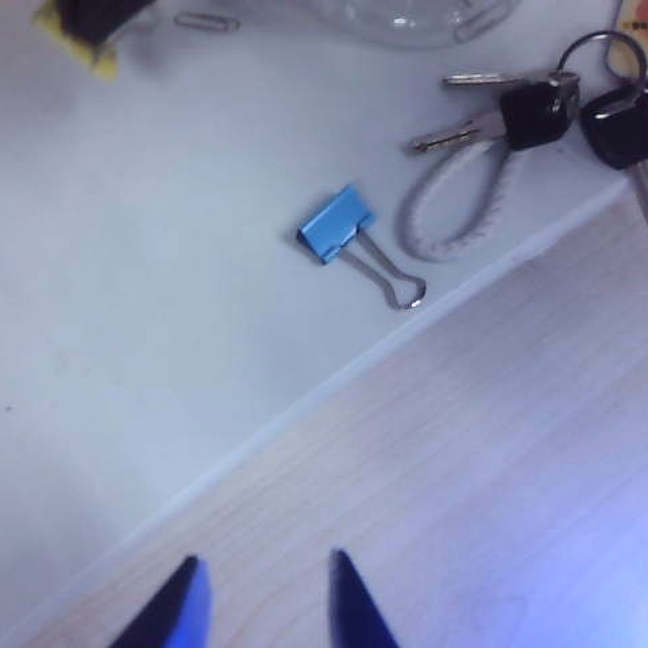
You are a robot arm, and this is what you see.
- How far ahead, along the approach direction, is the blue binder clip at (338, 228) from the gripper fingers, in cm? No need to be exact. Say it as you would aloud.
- fourteen centimetres
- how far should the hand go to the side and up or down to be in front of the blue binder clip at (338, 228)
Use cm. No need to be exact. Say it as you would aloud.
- right one centimetre / up one centimetre
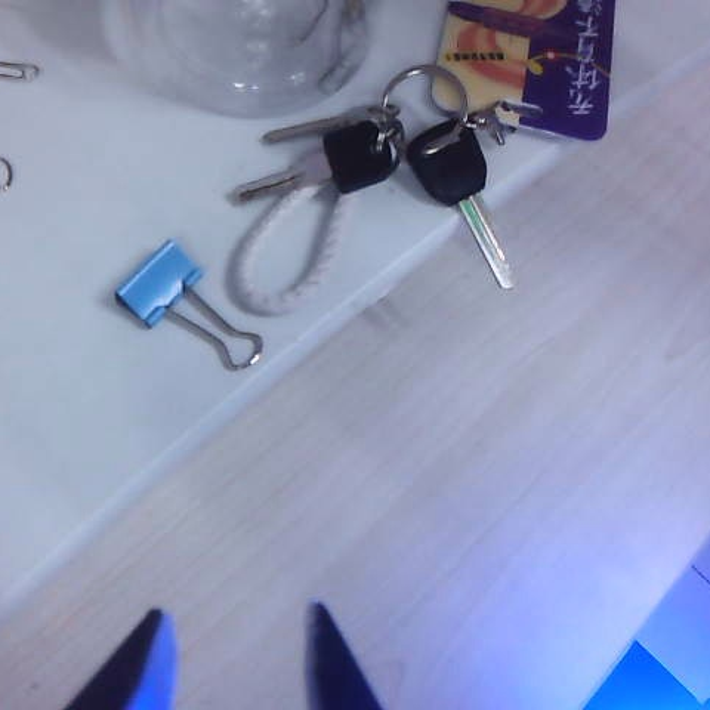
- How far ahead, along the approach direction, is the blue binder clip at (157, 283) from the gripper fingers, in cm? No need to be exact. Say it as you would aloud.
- thirteen centimetres
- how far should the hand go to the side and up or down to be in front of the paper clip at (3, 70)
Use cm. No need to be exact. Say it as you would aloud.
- left ten centimetres / up five centimetres
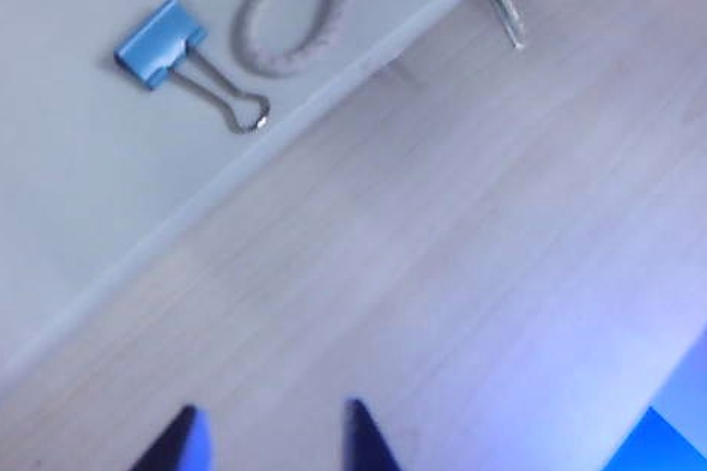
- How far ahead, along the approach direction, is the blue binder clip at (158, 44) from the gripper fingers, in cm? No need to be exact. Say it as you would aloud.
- thirteen centimetres
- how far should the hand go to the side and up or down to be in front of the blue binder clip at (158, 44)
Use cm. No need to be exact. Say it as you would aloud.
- left five centimetres / up zero centimetres
